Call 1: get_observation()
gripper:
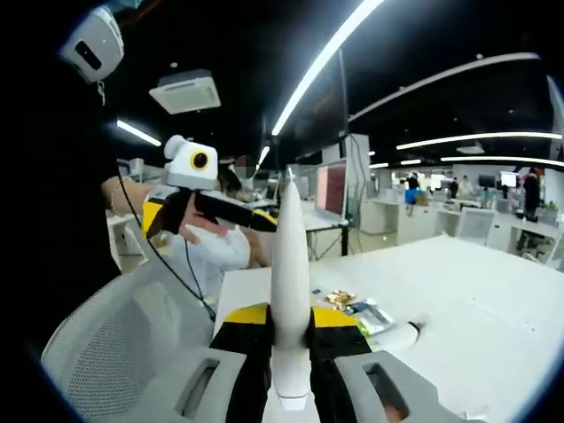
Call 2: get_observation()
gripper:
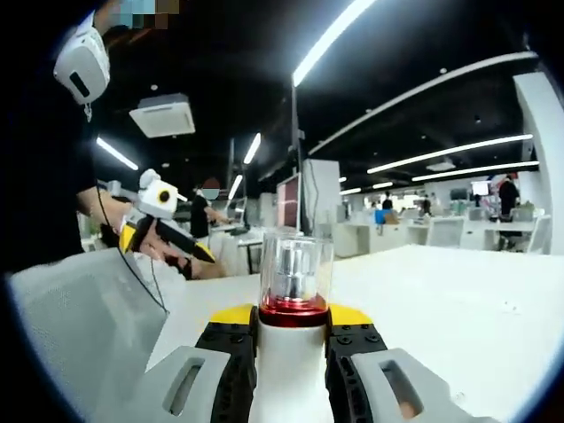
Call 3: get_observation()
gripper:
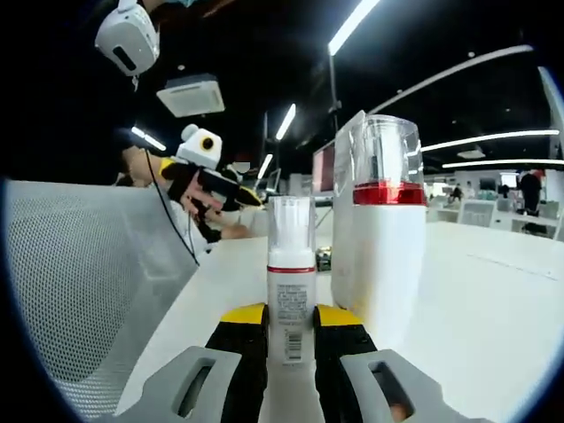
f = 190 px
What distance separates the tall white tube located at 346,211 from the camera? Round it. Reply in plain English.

It's about 0.13m away.

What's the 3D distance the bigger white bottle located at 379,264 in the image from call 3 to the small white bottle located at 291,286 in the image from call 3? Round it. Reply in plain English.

Best guess: 0.05m.

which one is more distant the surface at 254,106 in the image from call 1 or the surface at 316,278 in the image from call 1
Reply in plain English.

I'd go with the surface at 254,106 in the image from call 1.

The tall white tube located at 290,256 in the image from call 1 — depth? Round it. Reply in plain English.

Approximately 0.10m.

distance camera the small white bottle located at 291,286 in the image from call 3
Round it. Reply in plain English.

I'd estimate 0.10m.

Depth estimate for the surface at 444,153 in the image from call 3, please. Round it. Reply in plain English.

Close to 3.72m.

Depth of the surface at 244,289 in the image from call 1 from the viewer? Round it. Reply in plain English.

0.48m or so.

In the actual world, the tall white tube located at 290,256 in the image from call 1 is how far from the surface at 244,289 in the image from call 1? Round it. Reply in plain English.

I'd say 0.44m.

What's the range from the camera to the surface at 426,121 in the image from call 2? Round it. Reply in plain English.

Maybe 2.55m.

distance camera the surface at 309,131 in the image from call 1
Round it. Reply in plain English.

Roughly 0.82m.

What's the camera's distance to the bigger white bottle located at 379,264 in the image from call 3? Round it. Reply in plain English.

About 0.08m from the camera.

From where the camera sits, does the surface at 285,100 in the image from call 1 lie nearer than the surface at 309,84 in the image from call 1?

No.

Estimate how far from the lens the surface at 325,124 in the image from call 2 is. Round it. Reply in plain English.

The depth is 3.45m.

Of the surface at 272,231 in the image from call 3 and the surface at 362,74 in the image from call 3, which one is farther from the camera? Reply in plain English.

Looks like the surface at 362,74 in the image from call 3.

